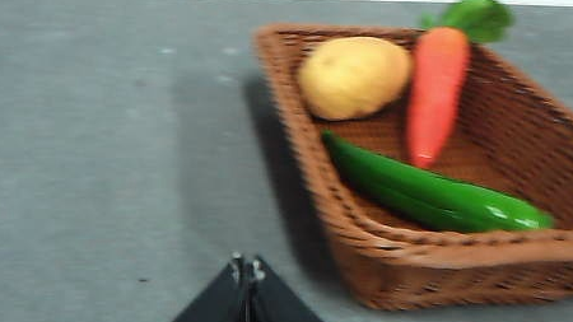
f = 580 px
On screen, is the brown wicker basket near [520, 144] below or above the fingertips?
above
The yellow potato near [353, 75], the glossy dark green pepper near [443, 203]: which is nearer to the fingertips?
the glossy dark green pepper
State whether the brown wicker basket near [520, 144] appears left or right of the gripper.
right
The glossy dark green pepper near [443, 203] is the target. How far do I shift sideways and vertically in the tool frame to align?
right: 10.9 cm, down: 6.4 cm
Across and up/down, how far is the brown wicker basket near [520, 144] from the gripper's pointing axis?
right: 18.7 cm, down: 5.9 cm
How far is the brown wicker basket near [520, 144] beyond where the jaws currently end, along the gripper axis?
26.3 cm
